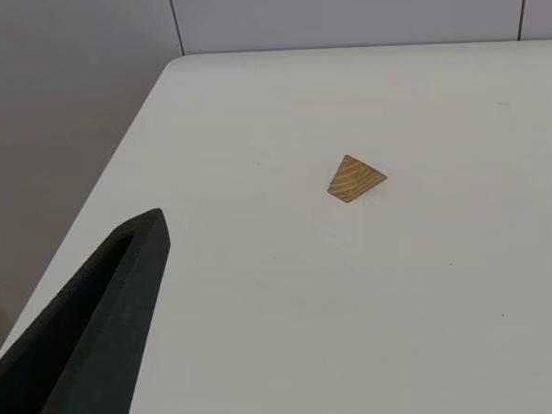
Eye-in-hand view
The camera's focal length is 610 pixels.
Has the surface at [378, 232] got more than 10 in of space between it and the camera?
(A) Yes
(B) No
A
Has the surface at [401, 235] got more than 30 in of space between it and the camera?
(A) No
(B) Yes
A
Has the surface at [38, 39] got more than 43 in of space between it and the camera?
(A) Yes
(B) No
B
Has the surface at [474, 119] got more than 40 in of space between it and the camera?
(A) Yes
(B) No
B
